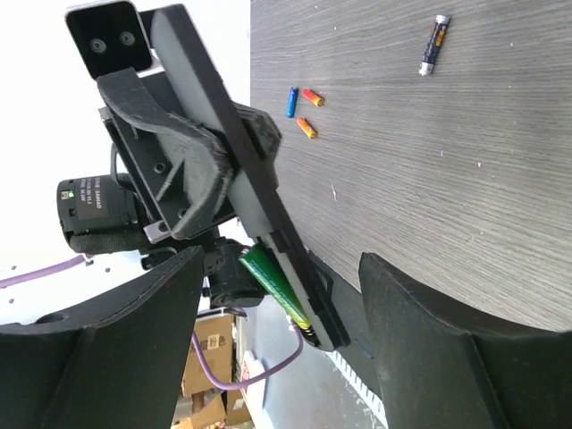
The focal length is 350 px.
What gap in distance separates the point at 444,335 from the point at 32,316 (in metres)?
0.383

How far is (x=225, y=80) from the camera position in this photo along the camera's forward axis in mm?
685

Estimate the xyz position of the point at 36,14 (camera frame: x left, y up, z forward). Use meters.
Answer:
(0.392, 0.311, 0.542)

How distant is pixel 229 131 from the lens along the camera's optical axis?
5.13 inches

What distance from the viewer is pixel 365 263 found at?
0.447ft

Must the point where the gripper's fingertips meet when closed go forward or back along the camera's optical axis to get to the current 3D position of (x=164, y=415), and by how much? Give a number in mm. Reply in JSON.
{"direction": "back", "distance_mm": 47}

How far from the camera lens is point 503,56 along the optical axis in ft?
0.739

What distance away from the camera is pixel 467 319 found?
75 millimetres

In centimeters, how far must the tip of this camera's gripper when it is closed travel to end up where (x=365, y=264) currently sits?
3.5

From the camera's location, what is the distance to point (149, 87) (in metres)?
0.210

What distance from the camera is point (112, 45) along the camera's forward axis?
0.217 m

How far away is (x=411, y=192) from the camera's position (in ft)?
1.028

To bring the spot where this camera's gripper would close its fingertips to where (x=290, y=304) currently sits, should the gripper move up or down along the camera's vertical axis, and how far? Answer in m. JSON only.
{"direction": "down", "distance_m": 0.021}

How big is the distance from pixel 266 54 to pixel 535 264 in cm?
49.7

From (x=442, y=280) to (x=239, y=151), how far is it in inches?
9.15

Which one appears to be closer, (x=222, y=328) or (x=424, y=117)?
(x=424, y=117)

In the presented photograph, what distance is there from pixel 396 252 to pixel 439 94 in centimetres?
14.8

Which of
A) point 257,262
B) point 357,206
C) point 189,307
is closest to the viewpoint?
point 189,307

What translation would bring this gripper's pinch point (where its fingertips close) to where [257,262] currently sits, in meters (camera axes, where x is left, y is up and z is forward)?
(0.010, -0.003, 0.000)

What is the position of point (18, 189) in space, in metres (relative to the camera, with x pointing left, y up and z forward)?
(0.473, 0.043, 0.609)

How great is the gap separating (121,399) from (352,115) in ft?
1.161

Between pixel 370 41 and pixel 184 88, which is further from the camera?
pixel 370 41

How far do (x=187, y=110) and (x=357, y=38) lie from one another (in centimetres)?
27.5

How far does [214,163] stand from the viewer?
12.4 centimetres

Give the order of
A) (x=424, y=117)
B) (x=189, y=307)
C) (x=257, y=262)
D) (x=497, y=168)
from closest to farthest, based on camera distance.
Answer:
(x=189, y=307) < (x=257, y=262) < (x=497, y=168) < (x=424, y=117)

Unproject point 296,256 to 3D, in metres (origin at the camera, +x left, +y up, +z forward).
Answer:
(-0.003, -0.017, 0.136)

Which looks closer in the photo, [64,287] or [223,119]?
[223,119]
